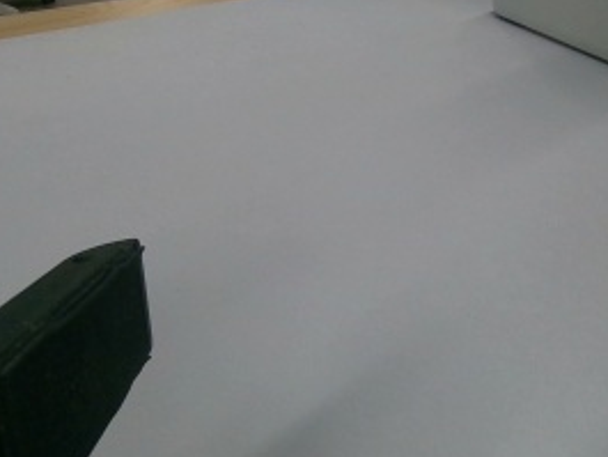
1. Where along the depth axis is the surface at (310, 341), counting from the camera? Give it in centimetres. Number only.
17.3
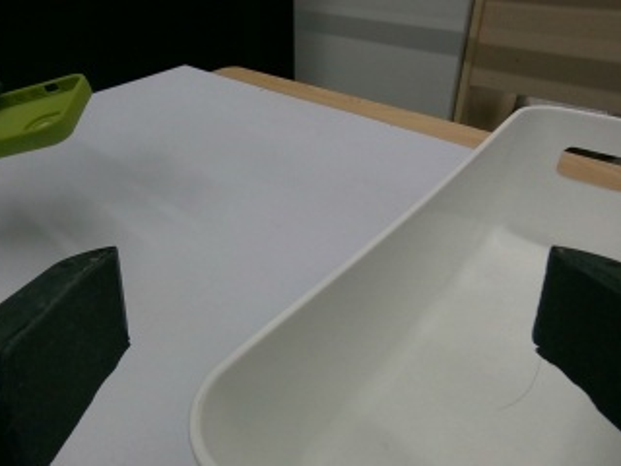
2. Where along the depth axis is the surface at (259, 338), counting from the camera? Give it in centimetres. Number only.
12.6
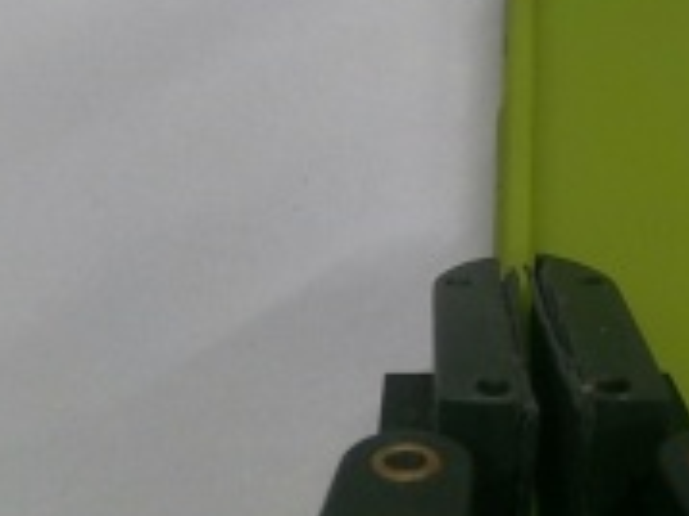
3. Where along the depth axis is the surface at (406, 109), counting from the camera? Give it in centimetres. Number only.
13.1
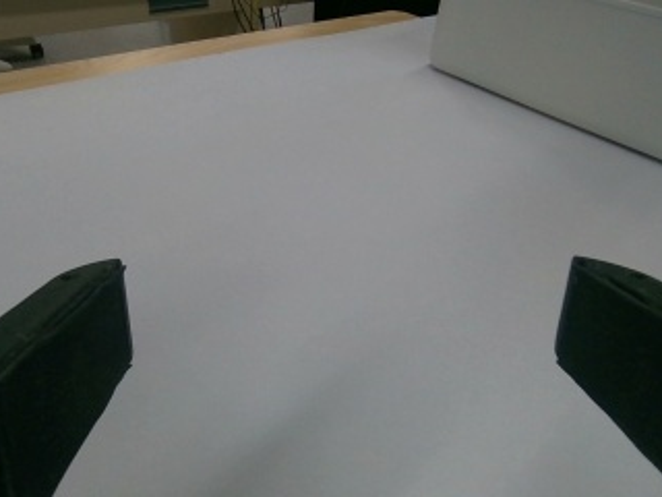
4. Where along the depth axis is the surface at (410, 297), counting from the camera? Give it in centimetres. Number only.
21.4
